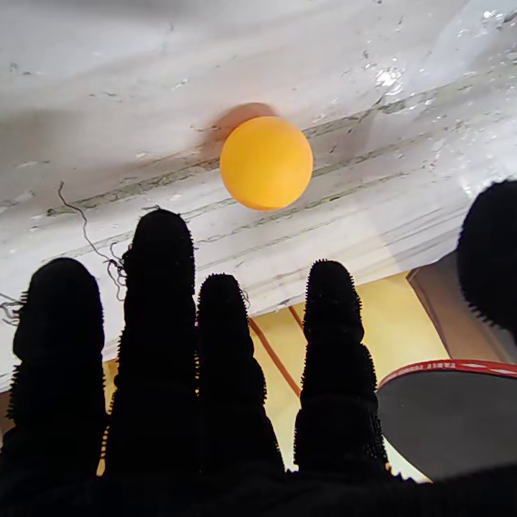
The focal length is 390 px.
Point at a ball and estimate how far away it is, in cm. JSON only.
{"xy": [267, 162], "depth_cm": 15.4}
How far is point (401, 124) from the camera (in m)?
0.23
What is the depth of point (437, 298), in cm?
84.4
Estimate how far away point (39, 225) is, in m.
0.17
